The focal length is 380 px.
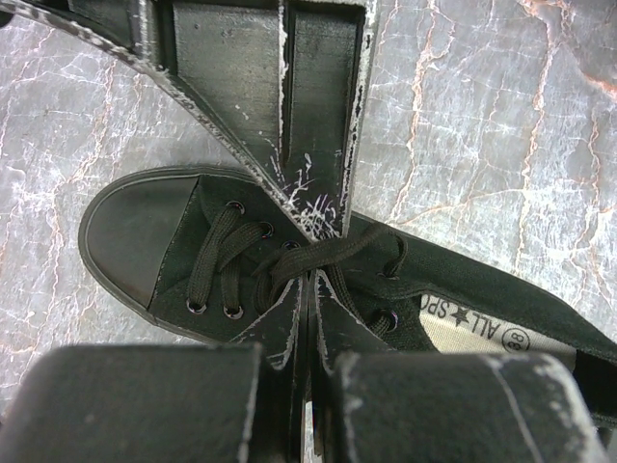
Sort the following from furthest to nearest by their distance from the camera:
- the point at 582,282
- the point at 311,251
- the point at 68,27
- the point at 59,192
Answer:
the point at 59,192 → the point at 582,282 → the point at 311,251 → the point at 68,27

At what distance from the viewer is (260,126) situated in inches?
4.44

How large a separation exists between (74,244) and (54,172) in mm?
47

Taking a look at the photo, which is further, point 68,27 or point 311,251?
point 311,251

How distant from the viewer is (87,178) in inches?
8.81

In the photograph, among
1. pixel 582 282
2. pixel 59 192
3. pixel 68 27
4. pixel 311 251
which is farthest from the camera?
pixel 59 192

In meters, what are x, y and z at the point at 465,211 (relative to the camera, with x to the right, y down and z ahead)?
(0.085, -0.012, 0.212)

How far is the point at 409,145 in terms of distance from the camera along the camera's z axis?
0.220m

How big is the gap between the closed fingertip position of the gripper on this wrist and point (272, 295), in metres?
0.018

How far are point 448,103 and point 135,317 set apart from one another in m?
0.218

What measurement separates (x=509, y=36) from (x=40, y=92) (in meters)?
0.294

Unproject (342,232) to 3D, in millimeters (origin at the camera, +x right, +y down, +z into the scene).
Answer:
(10, 0, 130)

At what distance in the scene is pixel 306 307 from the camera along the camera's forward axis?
108mm

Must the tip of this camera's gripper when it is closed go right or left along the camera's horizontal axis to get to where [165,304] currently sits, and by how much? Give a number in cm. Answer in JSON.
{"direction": "left", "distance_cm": 6.4}

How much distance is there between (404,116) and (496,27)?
0.272 feet

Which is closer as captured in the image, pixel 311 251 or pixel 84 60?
pixel 311 251

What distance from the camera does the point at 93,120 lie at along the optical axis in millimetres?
230

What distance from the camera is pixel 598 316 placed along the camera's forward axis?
20.0 centimetres

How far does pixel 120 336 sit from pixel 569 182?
0.873ft

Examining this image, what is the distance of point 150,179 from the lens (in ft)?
0.586

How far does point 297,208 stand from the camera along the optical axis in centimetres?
12.5

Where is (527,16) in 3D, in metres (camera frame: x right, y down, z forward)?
(0.132, -0.133, 0.230)

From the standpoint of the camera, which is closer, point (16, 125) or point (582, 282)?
point (582, 282)

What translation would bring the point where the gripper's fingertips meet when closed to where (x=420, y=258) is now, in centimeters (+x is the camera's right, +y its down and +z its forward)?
(4.8, -0.7, 1.6)

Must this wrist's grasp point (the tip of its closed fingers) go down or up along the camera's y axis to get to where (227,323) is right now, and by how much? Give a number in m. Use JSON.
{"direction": "down", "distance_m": 0.021}

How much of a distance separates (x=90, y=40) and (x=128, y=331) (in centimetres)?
16.0

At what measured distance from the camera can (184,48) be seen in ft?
0.339
